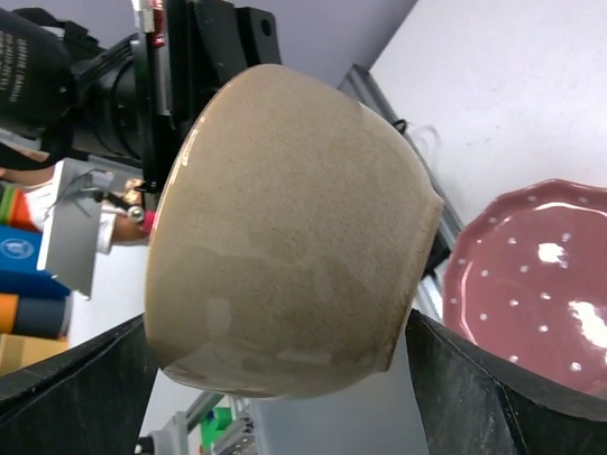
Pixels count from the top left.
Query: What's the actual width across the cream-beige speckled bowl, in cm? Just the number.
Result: 7.1
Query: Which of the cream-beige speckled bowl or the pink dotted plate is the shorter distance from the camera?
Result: cream-beige speckled bowl
